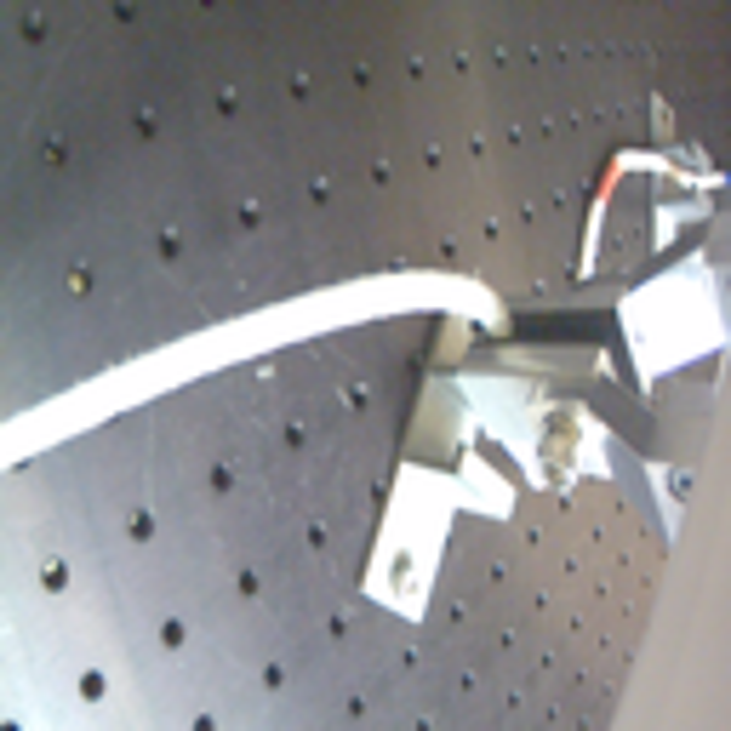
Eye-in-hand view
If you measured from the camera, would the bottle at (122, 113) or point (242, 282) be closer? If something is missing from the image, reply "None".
None
I need to know if the fixture at (431, 493) is closer than 0.094 metres to the camera. Yes or no? If something is missing from the image, reply "None".
No.
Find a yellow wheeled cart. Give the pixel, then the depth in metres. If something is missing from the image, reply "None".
None
